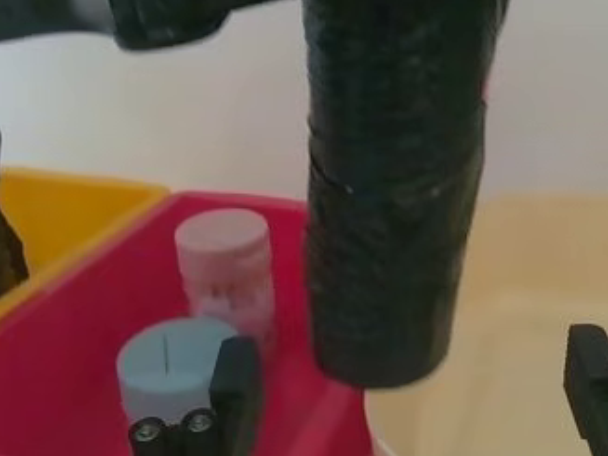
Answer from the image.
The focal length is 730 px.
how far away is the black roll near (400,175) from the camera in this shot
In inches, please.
That's 6.8 inches.
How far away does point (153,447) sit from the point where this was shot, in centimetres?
It's 14.9 centimetres away.
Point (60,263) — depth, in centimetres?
About 40.2 centimetres from the camera.
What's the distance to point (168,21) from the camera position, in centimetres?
Around 12.5 centimetres.
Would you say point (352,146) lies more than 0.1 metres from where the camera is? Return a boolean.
true
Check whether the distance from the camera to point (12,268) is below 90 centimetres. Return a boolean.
true
